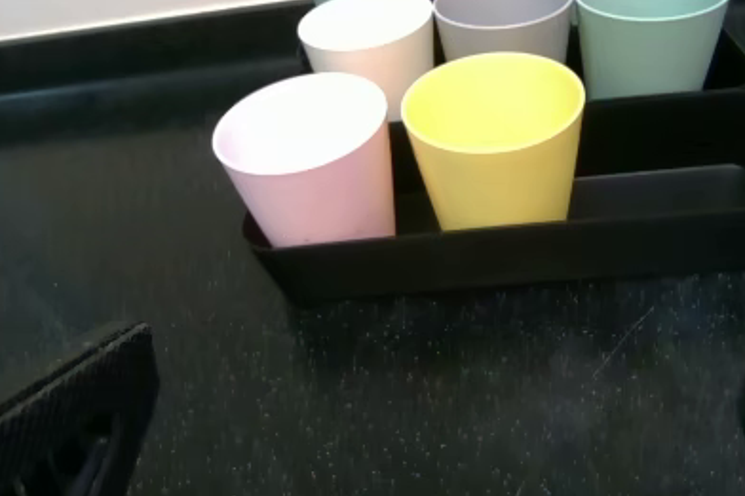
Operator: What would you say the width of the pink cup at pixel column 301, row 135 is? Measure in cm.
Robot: 7.1 cm
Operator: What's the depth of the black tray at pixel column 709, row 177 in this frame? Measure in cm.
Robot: 33.0 cm
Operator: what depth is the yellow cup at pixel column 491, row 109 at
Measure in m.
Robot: 0.320 m
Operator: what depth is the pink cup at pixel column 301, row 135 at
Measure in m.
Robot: 0.312 m
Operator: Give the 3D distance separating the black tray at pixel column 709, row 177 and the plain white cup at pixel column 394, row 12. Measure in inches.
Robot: 8.1 in
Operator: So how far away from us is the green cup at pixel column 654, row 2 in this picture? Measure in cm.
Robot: 37.1 cm
